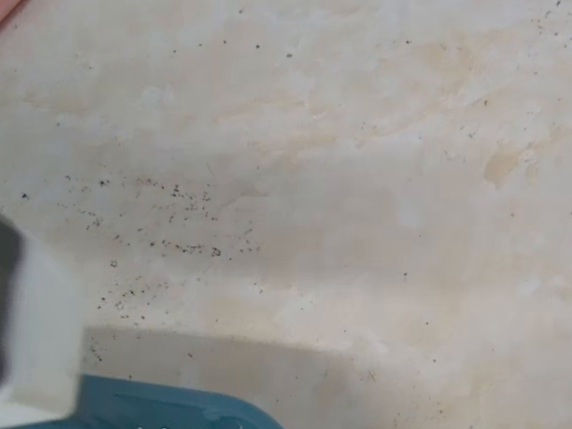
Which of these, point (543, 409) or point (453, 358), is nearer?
point (543, 409)

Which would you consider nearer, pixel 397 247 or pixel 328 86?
pixel 397 247

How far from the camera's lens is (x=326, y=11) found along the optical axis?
0.397 metres

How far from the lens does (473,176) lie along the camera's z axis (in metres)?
0.306

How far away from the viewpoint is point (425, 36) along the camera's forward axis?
364 mm

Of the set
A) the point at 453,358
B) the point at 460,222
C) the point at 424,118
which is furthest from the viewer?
the point at 424,118

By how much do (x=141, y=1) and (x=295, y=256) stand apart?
223mm

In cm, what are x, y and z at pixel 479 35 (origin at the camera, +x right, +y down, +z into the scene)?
(11.1, -9.1, 35.2)

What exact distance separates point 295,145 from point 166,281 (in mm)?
99

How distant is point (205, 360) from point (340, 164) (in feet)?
0.398

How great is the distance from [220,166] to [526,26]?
0.186 meters

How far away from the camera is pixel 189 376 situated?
0.297m

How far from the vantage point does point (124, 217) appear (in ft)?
1.182

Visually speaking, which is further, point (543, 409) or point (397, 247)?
point (397, 247)

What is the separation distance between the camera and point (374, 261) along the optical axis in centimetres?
29.8

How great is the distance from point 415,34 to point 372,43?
1.00 inches

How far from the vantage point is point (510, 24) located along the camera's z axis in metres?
0.350

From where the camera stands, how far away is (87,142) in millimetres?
400

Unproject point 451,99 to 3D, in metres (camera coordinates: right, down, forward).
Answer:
(0.092, -0.056, 0.336)

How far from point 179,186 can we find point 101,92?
95mm

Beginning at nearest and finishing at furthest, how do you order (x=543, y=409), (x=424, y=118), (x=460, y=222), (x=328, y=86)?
(x=543, y=409)
(x=460, y=222)
(x=424, y=118)
(x=328, y=86)

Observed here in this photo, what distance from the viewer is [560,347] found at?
248mm

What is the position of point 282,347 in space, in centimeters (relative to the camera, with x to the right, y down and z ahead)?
(-0.1, 6.1, 28.9)
